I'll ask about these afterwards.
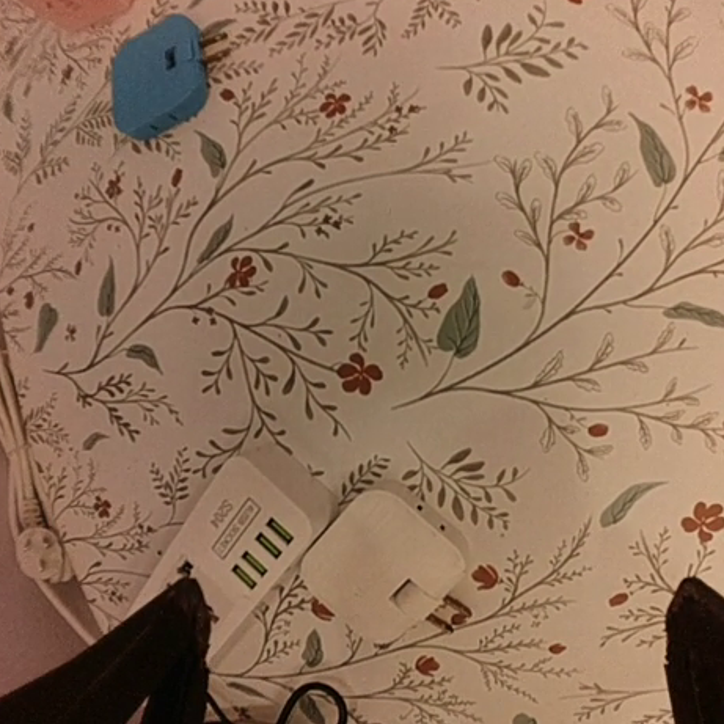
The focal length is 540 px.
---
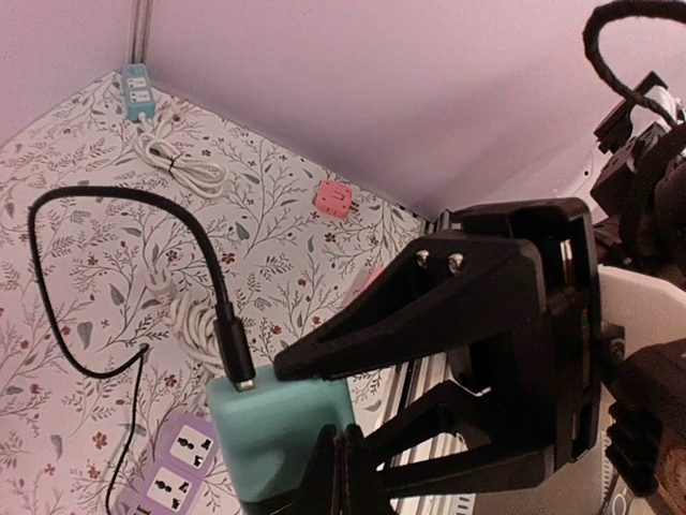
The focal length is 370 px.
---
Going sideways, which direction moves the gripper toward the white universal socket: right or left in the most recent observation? left
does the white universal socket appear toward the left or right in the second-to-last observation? left
